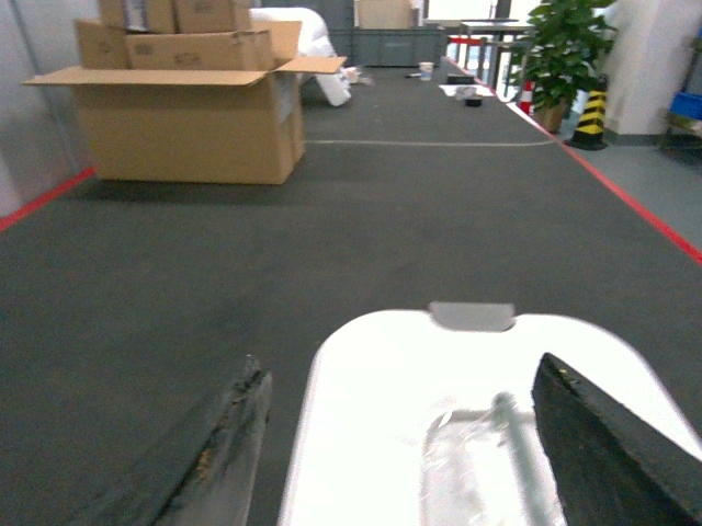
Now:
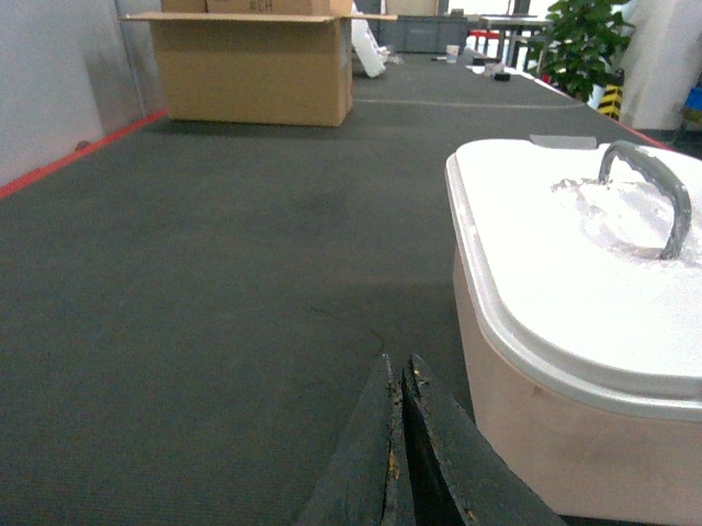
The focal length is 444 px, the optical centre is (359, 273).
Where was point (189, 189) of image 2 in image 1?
[88, 293]
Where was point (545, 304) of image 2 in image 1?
out of view
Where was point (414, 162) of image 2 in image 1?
[353, 240]
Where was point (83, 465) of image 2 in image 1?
out of view
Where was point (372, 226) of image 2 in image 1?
[282, 352]
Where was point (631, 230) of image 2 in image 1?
out of view
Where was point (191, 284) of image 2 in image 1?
[37, 470]
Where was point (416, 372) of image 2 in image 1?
on the gripper
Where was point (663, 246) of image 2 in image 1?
out of view
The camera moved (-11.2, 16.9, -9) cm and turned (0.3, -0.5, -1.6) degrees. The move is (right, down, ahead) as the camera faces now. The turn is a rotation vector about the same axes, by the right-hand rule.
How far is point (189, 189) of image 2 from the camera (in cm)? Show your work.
In image 1: (88, 293)
Lens distortion: small
Without the rotation = (88, 293) rotated by (-0.3, 0.5, 1.6) degrees = (93, 288)
Disparity in y = 288 - 189 = 99 px
Pixels from centre = 288 - 273 = 15 px
Depth = (focal length * move down - pixels from centre * move ahead) / disparity = (444 * 16.9 - 15 * (-9)) / 99 = (7503.6 - (-135)) / 99 = 7638.6 / 99 = 77.2 cm
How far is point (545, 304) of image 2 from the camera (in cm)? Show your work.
In image 1: out of view, so can't triangulate
Depth by eye ≈ 21.7 cm
